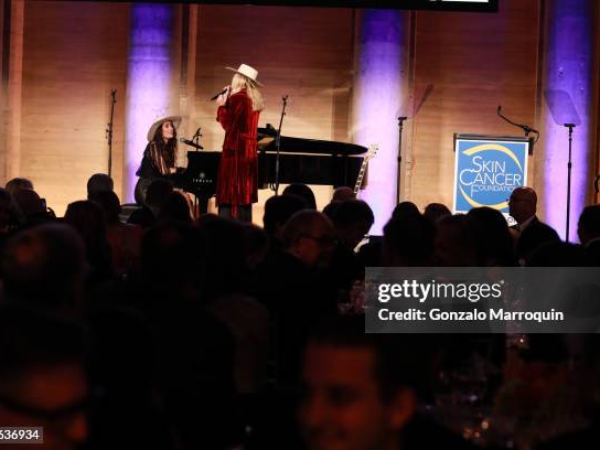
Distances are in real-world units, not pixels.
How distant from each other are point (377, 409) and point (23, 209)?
30.7 feet

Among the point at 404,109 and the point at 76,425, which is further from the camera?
the point at 404,109

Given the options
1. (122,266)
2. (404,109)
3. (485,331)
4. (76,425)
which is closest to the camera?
(76,425)

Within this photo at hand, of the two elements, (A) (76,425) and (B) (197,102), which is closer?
(A) (76,425)

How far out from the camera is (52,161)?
95.9ft

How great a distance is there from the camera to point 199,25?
2952 cm

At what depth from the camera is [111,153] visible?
29288mm

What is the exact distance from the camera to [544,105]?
25.8 metres

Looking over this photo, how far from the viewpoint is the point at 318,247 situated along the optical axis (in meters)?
8.73

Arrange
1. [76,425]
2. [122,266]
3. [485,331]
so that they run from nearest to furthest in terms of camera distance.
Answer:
[76,425]
[485,331]
[122,266]

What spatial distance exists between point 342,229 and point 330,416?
25.5 feet

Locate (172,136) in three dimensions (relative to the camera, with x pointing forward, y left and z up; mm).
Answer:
(24125, 1770, 1234)

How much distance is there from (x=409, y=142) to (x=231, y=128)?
7921 mm

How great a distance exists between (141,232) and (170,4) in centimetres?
1557

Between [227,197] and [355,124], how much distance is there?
494 cm

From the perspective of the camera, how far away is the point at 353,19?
96.5ft

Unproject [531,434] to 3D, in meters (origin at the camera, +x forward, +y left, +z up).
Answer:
(5.05, -0.67, -0.61)

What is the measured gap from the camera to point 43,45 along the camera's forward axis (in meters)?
29.4

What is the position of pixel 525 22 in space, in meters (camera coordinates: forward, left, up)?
(29.70, -3.86, 3.46)

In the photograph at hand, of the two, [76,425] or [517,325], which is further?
[517,325]

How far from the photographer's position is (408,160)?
2885 cm

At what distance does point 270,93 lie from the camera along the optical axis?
29352 mm

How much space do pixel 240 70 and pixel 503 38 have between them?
10087 mm
